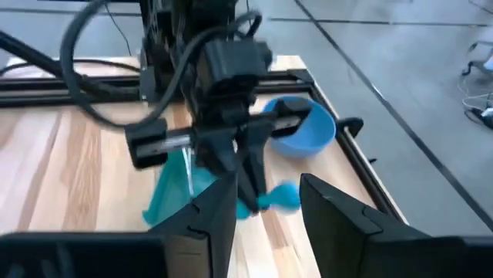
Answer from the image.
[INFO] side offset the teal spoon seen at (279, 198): 17 mm right
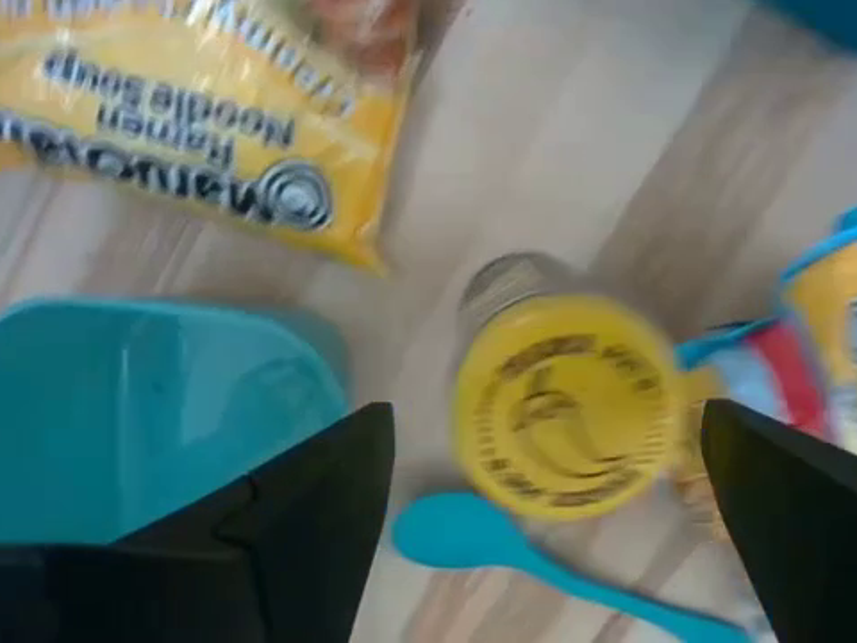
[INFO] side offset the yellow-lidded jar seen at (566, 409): 2 mm right
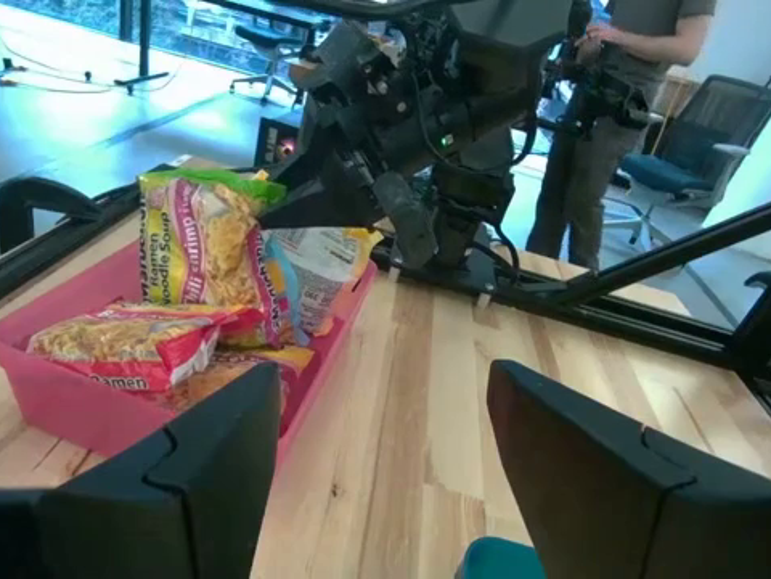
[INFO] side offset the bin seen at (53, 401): 181 mm left
